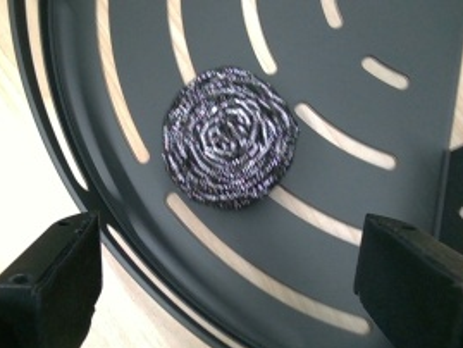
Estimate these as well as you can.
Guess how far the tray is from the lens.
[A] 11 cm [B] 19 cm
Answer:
B
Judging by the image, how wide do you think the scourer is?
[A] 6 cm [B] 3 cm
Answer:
A
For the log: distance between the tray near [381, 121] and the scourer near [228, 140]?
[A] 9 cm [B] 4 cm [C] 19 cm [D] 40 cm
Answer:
A
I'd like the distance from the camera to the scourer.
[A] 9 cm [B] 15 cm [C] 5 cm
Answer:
B
